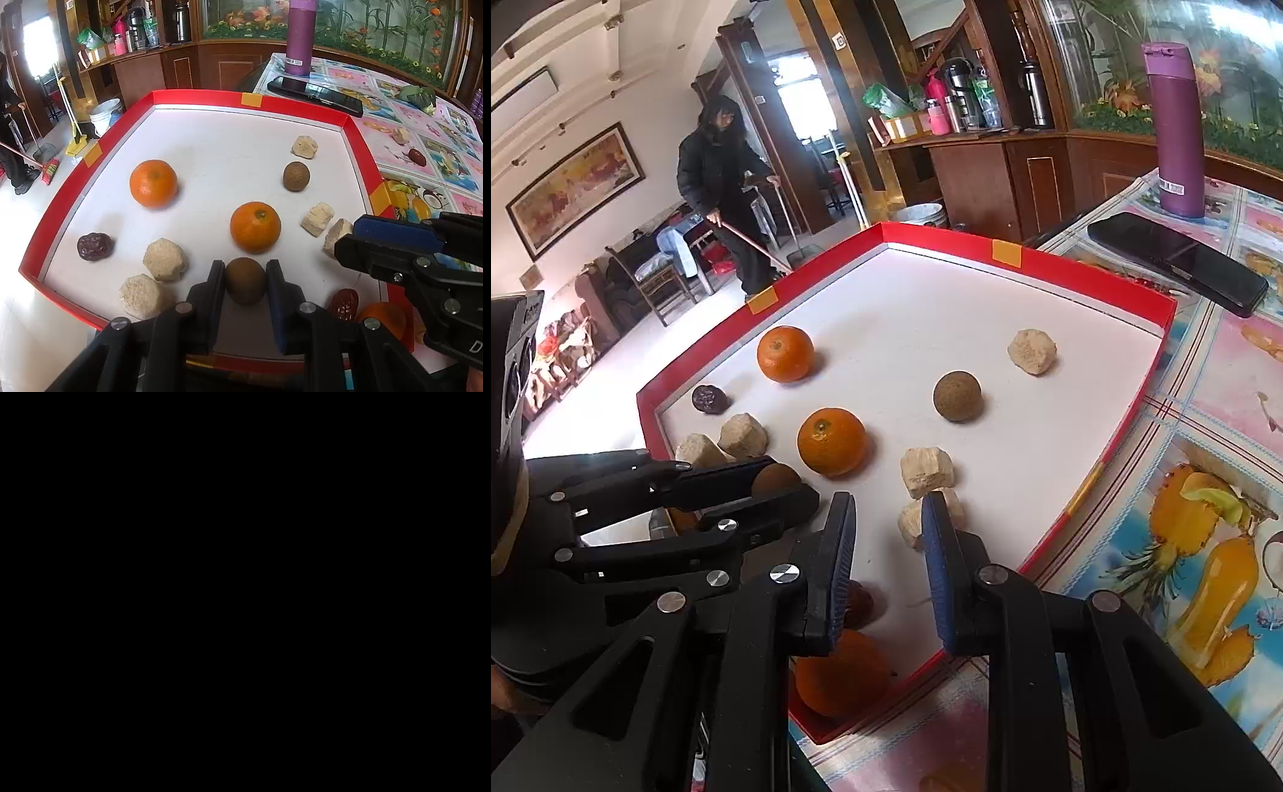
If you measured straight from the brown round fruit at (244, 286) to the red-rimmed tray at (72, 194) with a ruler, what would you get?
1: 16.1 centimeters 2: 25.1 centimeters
1: 16.1 centimeters

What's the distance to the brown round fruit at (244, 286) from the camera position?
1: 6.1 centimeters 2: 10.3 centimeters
2: 10.3 centimeters

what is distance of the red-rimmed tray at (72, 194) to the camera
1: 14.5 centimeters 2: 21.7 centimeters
1: 14.5 centimeters

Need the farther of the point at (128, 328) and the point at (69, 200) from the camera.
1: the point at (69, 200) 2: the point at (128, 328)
1: the point at (69, 200)

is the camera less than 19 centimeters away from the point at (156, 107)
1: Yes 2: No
2: No

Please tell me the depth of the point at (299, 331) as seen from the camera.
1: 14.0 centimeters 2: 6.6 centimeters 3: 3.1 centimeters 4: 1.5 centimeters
2: 6.6 centimeters

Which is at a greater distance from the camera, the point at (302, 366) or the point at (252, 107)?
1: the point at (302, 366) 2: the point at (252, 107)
2: the point at (252, 107)

